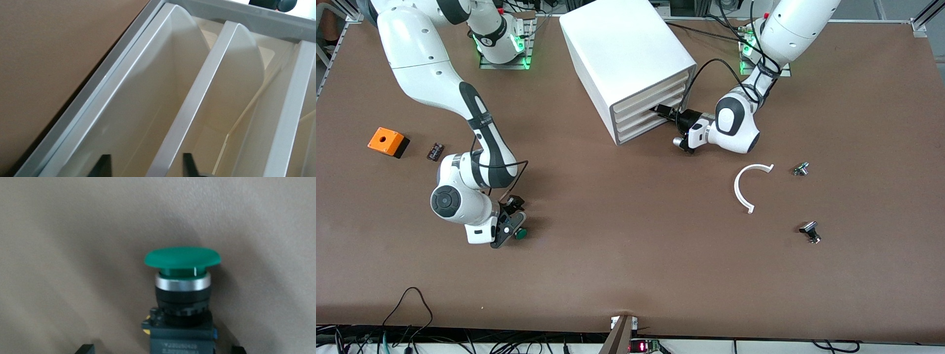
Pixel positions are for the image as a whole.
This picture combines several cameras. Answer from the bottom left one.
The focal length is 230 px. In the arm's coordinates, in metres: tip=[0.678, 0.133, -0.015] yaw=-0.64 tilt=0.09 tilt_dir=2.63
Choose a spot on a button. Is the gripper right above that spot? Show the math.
Button: at (182, 257)
Spot straight below the gripper: (165, 351)
Offset right in the picture: about 0.016 m
Offset up in the picture: about 0.071 m
Picture right, in the arm's axes = (cos(yaw), sin(yaw)) = (cos(-0.64), sin(-0.64)) = (0.802, -0.597)
Picture up, in the arm's axes = (-sin(yaw), cos(yaw)) = (0.597, 0.802)
Move = offset right * picture right + offset up * picture up = 0.016 * (0.802, -0.597) + 0.071 * (0.597, 0.802) = (0.055, 0.047) m
Goal = tip + move = (0.678, 0.133) + (0.055, 0.047) = (0.733, 0.180) m
Length of the move = sqrt(0.055^2 + 0.047^2) = 0.072 m
Lined up (within 0.02 m)? 0.072 >= 0.02, so no
